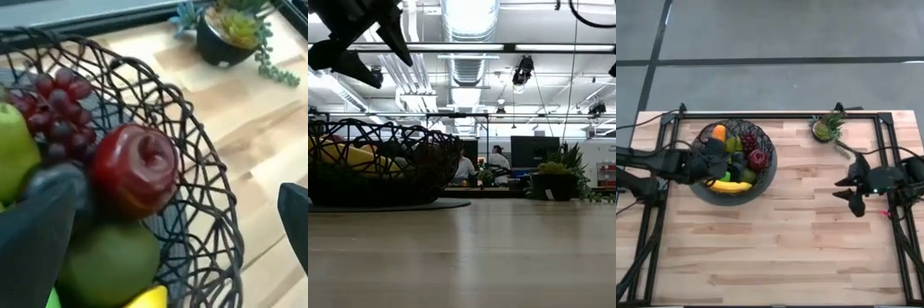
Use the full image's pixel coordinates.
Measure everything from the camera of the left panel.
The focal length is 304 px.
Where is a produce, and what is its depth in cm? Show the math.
Position in the image: (135, 168)
Opposite edges: (132, 122), (132, 219)
Apparent size = 219 - 122 = 97 px
Actual size: about 7.6 cm
Distance = focal length * actual size / apparent size = 304 * 7.6 / 97 = 23.8 cm
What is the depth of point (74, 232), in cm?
22.3
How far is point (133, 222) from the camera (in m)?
0.244
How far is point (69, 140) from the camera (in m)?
0.260
